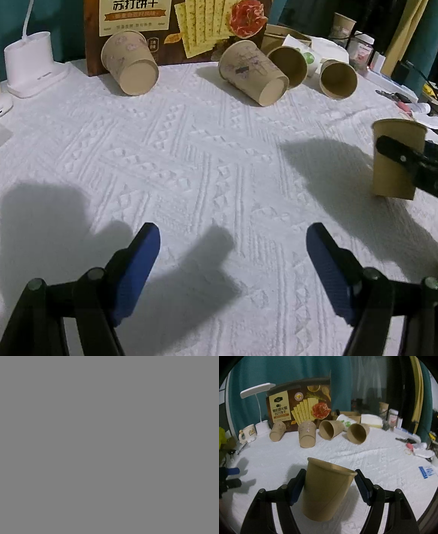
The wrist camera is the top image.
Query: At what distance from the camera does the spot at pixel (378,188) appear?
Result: 20.8cm
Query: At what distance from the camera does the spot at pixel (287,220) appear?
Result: 19.4cm
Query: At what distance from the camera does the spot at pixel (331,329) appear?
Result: 13.1cm
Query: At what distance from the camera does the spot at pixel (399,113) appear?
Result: 41.7cm
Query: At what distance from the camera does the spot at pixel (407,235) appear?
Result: 19.7cm
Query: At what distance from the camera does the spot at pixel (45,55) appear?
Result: 26.3cm
